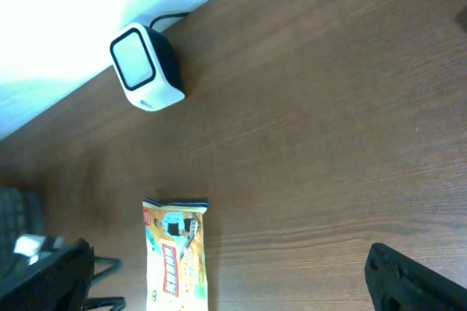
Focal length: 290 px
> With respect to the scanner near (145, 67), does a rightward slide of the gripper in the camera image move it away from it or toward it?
away from it
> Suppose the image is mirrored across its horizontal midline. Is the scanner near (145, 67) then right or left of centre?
left
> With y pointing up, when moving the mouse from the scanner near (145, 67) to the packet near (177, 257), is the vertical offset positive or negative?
negative
